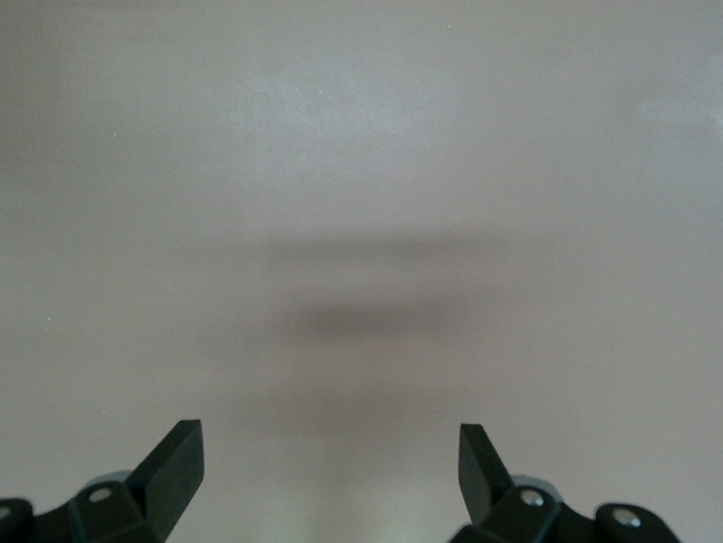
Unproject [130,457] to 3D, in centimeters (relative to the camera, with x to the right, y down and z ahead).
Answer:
(-32.0, 25.2, 59.3)

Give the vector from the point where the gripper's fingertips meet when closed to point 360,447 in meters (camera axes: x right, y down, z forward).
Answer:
(0.006, 0.180, 0.436)

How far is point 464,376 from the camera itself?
0.580m

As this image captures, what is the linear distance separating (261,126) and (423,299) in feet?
0.930

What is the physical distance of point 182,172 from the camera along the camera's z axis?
1.672 ft

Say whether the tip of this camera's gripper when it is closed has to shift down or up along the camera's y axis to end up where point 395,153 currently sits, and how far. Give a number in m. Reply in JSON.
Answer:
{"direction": "up", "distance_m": 0.200}

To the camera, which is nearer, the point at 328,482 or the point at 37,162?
the point at 37,162

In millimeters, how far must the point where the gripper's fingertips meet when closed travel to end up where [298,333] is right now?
402

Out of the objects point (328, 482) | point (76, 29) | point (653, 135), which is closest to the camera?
point (76, 29)

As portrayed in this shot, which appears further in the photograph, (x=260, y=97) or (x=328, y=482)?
(x=328, y=482)

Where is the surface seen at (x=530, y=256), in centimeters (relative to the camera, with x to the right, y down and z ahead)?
(20.8, -2.1, 54.6)

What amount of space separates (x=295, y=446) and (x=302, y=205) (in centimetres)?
32.7

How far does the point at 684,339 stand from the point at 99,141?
2.539 feet

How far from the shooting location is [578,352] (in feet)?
1.894

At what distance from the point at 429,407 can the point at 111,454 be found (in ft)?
1.440

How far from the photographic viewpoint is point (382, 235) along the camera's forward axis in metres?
0.534

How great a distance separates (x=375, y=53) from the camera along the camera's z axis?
1.597ft

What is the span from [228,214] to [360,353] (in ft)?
0.785

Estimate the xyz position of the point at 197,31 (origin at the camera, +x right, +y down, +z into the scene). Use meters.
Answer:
(-0.184, -0.266, 0.476)

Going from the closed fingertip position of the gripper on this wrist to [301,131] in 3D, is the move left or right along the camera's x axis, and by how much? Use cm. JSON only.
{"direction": "left", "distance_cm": 6.2}

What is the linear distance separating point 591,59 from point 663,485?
1.955 ft

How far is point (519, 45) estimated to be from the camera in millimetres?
490

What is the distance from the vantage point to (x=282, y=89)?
493 millimetres

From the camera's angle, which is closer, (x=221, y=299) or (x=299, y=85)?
(x=299, y=85)

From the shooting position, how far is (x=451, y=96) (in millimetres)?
500

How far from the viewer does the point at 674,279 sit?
558 mm

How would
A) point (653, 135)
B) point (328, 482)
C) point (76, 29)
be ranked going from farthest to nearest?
point (328, 482) > point (653, 135) > point (76, 29)
